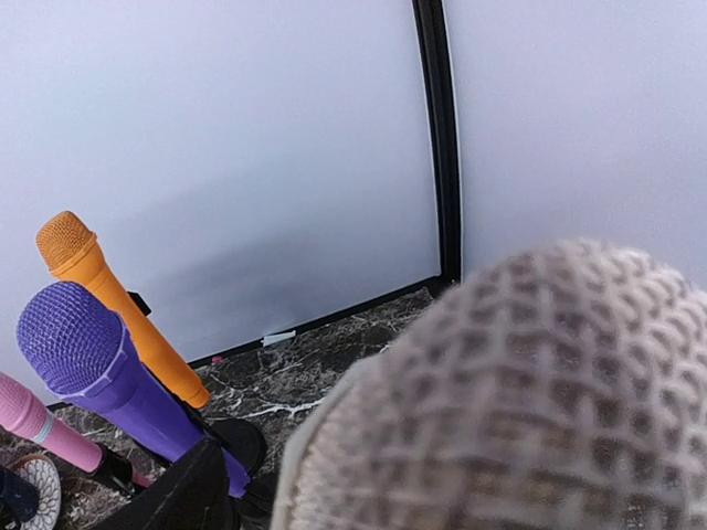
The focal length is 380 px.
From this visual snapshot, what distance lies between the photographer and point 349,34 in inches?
16.42

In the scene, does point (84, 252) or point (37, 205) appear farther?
point (37, 205)

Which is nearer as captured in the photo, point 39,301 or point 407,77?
point 39,301

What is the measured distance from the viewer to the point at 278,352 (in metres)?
0.626

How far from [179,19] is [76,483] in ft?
2.383

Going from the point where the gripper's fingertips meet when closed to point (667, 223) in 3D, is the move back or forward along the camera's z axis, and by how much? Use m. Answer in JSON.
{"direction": "forward", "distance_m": 0.122}

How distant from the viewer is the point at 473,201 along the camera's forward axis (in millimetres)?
549

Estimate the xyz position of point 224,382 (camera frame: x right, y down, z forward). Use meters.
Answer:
(-0.200, 0.197, 0.596)

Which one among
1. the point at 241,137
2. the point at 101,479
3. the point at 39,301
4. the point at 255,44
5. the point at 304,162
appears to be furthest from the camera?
the point at 304,162

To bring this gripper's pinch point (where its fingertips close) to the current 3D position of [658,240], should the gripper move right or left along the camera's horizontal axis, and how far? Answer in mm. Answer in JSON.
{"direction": "right", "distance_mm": 253}

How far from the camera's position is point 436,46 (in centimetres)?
43.0

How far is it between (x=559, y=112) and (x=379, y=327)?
436 millimetres

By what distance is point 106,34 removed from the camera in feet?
1.078

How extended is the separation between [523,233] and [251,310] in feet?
1.459

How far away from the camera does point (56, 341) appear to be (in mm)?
116

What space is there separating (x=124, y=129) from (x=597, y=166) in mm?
526

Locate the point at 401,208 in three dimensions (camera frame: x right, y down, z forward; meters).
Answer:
(0.093, -0.092, 0.596)

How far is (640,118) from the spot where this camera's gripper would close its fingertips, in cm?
29.8

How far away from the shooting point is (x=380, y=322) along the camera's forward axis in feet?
2.066

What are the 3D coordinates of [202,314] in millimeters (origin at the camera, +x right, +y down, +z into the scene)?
(-237, 82, 606)

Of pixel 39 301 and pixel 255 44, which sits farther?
pixel 255 44

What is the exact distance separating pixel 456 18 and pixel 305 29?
187 mm

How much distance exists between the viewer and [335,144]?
0.504 meters

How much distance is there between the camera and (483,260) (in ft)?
1.915

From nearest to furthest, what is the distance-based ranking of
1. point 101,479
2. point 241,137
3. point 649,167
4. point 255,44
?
point 649,167, point 101,479, point 255,44, point 241,137

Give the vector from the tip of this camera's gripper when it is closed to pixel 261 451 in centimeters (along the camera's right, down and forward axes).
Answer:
(-11.5, 20.8, 38.4)

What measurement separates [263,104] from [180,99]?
4.17 inches
